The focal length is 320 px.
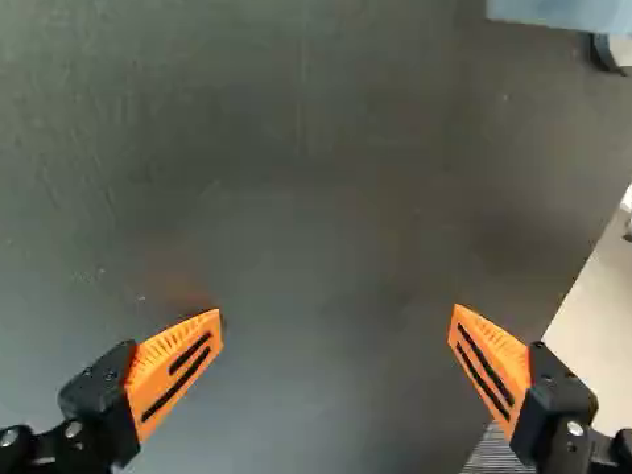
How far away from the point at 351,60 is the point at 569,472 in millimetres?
162

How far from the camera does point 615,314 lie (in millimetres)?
787

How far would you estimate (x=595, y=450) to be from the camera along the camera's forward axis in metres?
0.10

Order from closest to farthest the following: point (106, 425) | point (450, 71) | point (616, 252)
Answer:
point (106, 425), point (450, 71), point (616, 252)

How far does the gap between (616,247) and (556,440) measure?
3.334 feet

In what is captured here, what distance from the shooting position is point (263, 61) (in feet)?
0.41

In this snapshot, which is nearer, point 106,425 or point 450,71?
point 106,425

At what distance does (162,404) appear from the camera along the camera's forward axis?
13.7 cm

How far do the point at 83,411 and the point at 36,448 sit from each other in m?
0.02

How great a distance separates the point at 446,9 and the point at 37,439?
8.97 inches

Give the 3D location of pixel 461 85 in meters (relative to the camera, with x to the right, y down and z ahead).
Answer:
(0.073, -0.076, 0.157)

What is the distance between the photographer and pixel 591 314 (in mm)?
864

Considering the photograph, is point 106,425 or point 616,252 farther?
point 616,252

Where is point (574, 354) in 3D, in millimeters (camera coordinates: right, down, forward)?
(773, 351, 905)

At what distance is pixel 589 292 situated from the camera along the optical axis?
881mm

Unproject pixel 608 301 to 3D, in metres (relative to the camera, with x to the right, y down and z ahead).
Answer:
(0.789, 0.174, 0.814)

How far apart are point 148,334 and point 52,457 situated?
6.8cm

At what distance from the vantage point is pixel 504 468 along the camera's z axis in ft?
2.66

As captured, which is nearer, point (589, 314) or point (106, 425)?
point (106, 425)

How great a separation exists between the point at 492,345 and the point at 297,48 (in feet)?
0.49

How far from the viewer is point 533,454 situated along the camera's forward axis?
0.11 meters

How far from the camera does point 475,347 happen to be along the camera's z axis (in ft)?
0.49

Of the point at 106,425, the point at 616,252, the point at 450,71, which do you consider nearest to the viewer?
the point at 106,425
